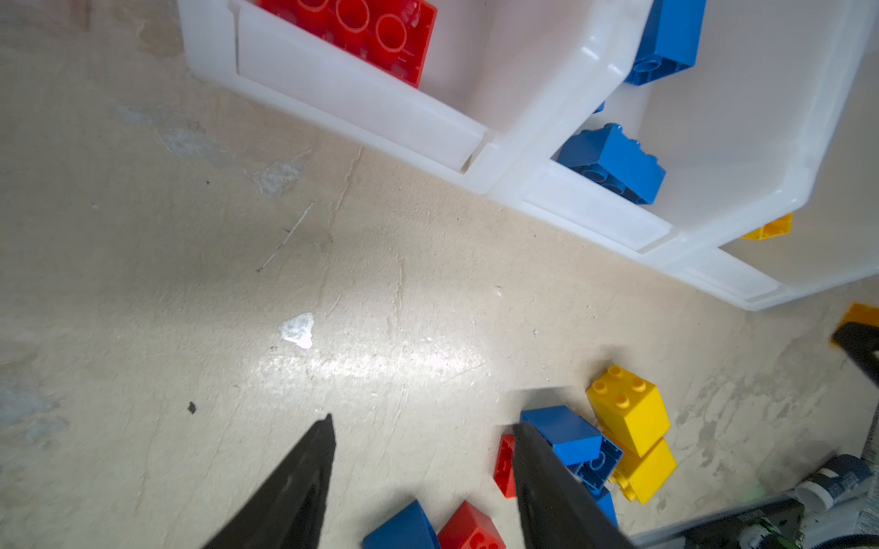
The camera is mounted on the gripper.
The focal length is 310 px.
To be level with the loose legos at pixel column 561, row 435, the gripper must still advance 0.06 meters.
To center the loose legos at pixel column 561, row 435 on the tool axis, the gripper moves 0.09 meters to the right and 0.09 meters down.
